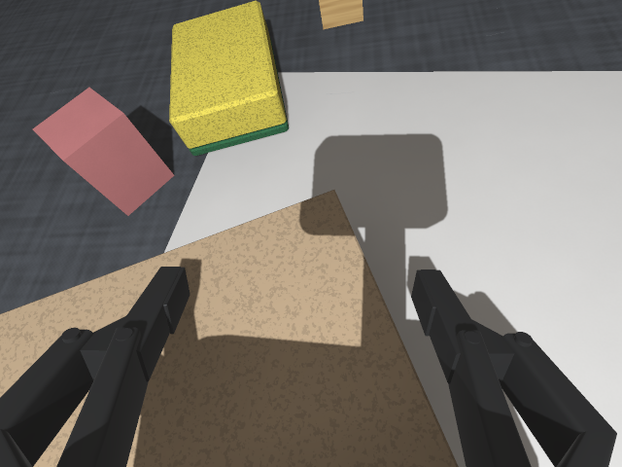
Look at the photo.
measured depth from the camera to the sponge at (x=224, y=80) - 21.5 centimetres
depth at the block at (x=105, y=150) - 18.9 centimetres
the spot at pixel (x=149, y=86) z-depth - 28.0 centimetres
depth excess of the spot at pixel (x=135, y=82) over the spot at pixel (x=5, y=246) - 5.9 centimetres
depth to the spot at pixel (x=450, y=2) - 26.4 centimetres
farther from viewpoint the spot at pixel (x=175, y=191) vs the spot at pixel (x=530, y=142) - the spot at pixel (x=175, y=191)
